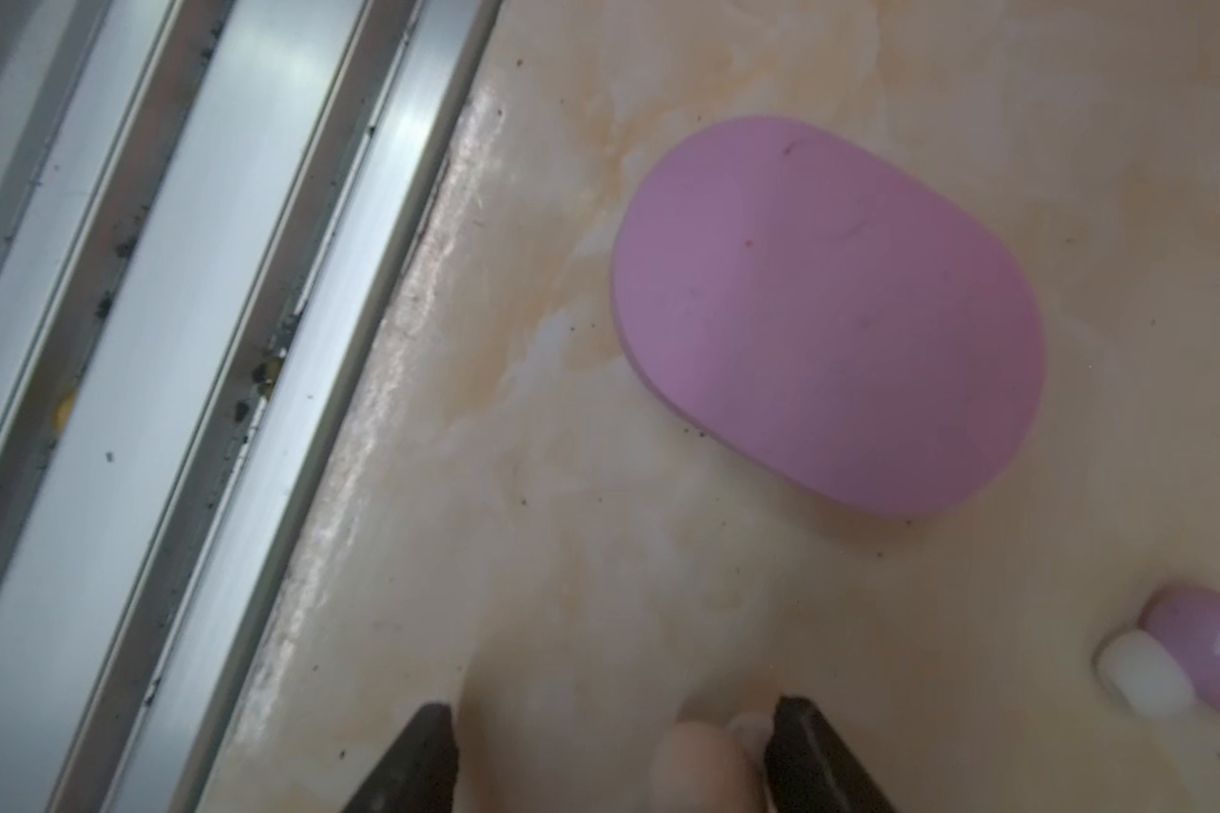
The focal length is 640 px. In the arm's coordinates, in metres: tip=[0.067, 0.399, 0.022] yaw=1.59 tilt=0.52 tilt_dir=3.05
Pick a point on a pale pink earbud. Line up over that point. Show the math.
Pale pink earbud: pixel (709, 789)
Going straight down, the gripper lands at: (607, 713)
Gap right in the picture ≈ 0.015 m
Gap up in the picture ≈ -0.006 m
Picture right, in the arm's axes = (cos(yaw), sin(yaw)) = (cos(1.59), sin(1.59)) = (-0.019, 1.000)
Picture up, in the arm's axes = (-sin(yaw), cos(yaw)) = (-1.000, -0.019)
Move = gap right · picture right + gap up · picture up = 0.015 · (-0.019, 1.000) + (-0.006) · (-1.000, -0.019) = (0.006, 0.015) m
Goal = tip + move = (0.067, 0.399) + (0.006, 0.015) = (0.073, 0.414) m
Distance to move = √(0.006² + 0.015²) = 0.016 m
Lined up before the move (within 0.02 m)? 0.016 < 0.02, so yes
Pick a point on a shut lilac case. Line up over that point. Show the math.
Shut lilac case: pixel (825, 312)
Going straight down, the gripper lands at: (607, 713)
Gap right in the picture ≈ 0.026 m
Gap up in the picture ≈ 0.059 m
Picture right, in the arm's axes = (cos(yaw), sin(yaw)) = (cos(1.59), sin(1.59)) = (-0.019, 1.000)
Picture up, in the arm's axes = (-sin(yaw), cos(yaw)) = (-1.000, -0.019)
Move = gap right · picture right + gap up · picture up = 0.026 · (-0.019, 1.000) + 0.059 · (-1.000, -0.019) = (-0.059, 0.025) m
Goal = tip + move = (0.067, 0.399) + (-0.059, 0.025) = (0.008, 0.424) m
Distance to move = √((-0.059)² + 0.025²) = 0.064 m
Lined up before the move (within 0.02 m)? 0.064 ≥ 0.02, so no
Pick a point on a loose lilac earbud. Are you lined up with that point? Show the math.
Loose lilac earbud: pixel (1215, 657)
Going straight down, the gripper lands at: (607, 713)
Gap right in the picture ≈ 0.090 m
Gap up in the picture ≈ 0.012 m
Picture right, in the arm's axes = (cos(yaw), sin(yaw)) = (cos(1.59), sin(1.59)) = (-0.019, 1.000)
Picture up, in the arm's axes = (-sin(yaw), cos(yaw)) = (-1.000, -0.019)
Move = gap right · picture right + gap up · picture up = 0.090 · (-0.019, 1.000) + 0.012 · (-1.000, -0.019) = (-0.014, 0.090) m
Goal = tip + move = (0.067, 0.399) + (-0.014, 0.090) = (0.053, 0.489) m
Distance to move = √((-0.014)² + 0.090²) = 0.091 m
Lined up (within 0.02 m)? 0.091 ≥ 0.02, so no
